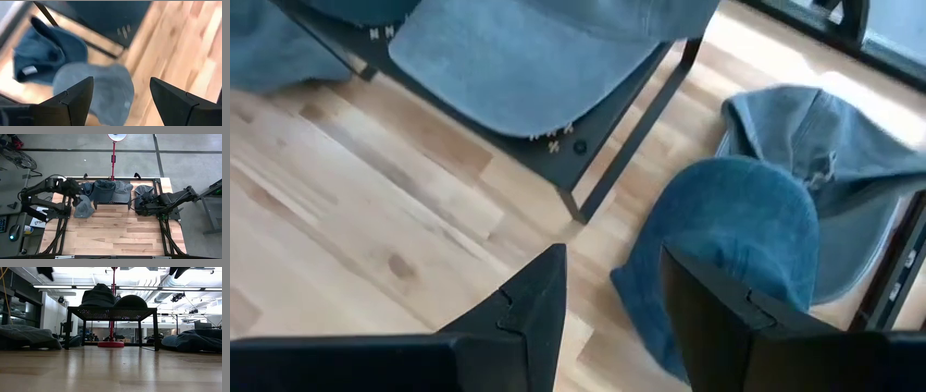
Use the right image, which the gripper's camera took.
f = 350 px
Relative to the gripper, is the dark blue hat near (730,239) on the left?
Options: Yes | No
No
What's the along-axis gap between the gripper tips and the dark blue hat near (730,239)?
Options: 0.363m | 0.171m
0.171m
